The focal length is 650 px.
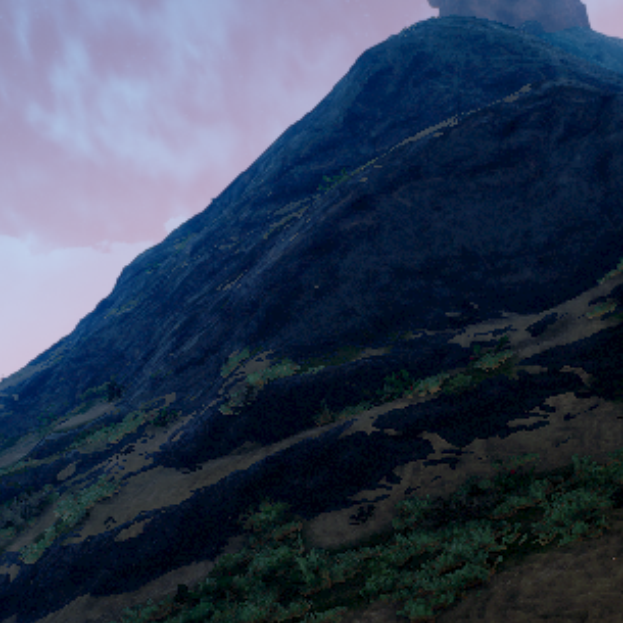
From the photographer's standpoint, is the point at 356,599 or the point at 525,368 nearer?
the point at 356,599

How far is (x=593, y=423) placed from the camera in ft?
32.6

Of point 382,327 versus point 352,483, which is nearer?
point 352,483

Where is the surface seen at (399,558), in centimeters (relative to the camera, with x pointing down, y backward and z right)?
(312, -781, 108)

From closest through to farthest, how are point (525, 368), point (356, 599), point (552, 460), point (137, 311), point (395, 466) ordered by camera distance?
point (356, 599) → point (552, 460) → point (395, 466) → point (525, 368) → point (137, 311)

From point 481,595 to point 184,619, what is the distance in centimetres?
471

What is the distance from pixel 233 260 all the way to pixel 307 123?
1927 centimetres

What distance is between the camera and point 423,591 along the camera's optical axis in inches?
249

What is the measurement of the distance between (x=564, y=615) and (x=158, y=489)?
11572 mm

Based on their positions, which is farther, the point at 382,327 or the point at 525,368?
the point at 382,327

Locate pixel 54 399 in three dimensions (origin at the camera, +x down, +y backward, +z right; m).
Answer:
(4.18, -31.21, -11.15)

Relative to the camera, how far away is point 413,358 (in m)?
15.6

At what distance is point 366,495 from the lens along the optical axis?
1087cm

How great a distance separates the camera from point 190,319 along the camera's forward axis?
1027 inches

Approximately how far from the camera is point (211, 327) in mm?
22956

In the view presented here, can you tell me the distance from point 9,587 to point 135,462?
4.02m

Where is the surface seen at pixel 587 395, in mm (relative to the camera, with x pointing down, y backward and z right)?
(1449, -10931, 4882)

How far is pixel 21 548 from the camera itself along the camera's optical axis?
49.8ft

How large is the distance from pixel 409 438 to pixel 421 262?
8.94m

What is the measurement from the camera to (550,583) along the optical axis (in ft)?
17.2

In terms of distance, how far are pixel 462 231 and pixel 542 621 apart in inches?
668

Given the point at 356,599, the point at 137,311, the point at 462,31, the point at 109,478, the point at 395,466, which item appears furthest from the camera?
the point at 462,31

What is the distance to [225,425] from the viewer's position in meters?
16.0
